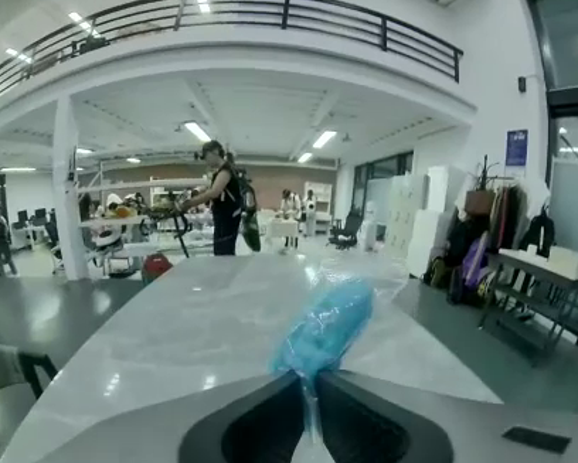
1. How far is the hall @ (218, 196) located from the spot at pixel (370, 169)?
It comes to 4.43 m.
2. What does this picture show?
It shows a gripper over a pale, shiny tabletop in a large white room, with a person in dark clothes standing beyond the table.
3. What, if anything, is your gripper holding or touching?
It's holding something blue in clear, crinkly plastic.
4. how far is it the spot at pixel (242, 373) to the spot at pixel (411, 290)
Roughly 2.66 m.
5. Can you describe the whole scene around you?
I'm in a bright, open workspace with white walls, ceiling lights and a railed upper level overhead. A pale, glossy table is in front of me, and past it a person in a cap and dark clothes stands near some equipment, with other people further back. On the right are bags and hanging clothes by the wall, and a table with a pale top.
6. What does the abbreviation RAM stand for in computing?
Random-access memory
